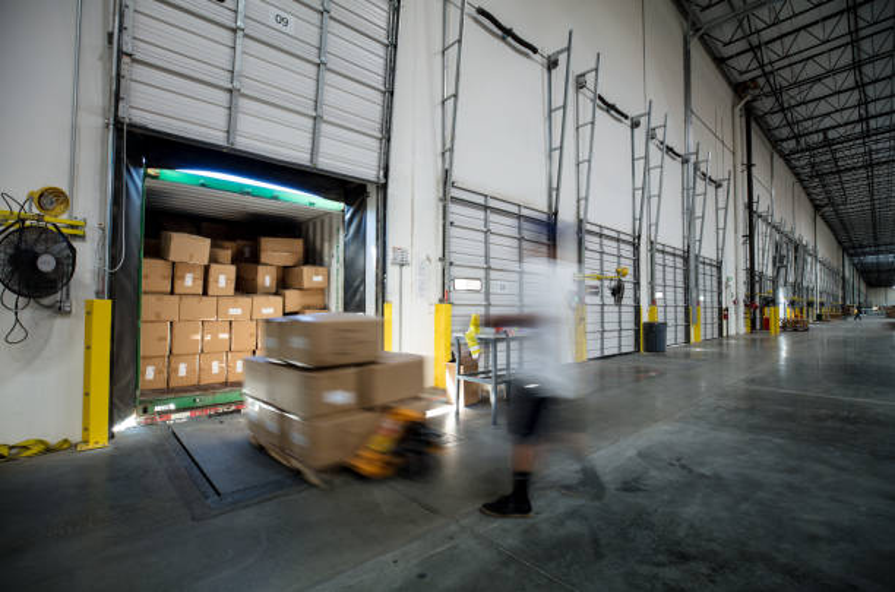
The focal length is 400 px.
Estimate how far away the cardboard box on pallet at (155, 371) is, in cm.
427.0
